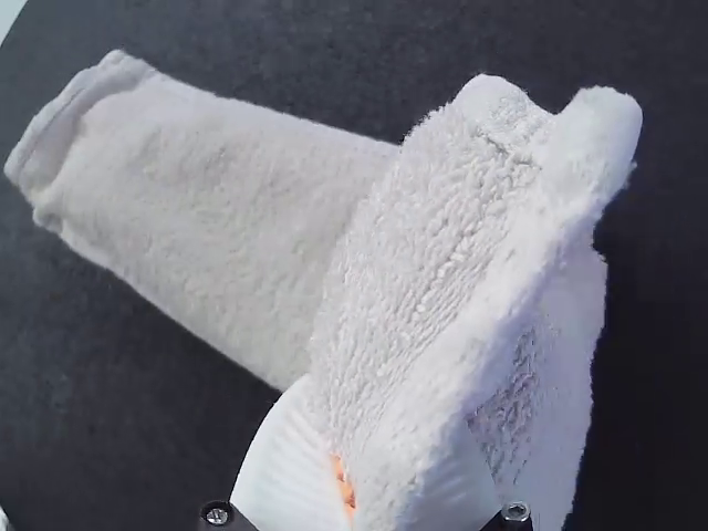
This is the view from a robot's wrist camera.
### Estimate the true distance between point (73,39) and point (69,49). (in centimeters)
roughly 0.9 cm

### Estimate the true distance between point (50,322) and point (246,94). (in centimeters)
roughly 17.4 cm

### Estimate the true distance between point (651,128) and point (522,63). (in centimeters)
roughly 6.0 cm

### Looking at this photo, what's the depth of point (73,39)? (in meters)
roughly 0.368 m

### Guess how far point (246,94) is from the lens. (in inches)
roughly 11.1 in

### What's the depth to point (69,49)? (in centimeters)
roughly 36.7 cm

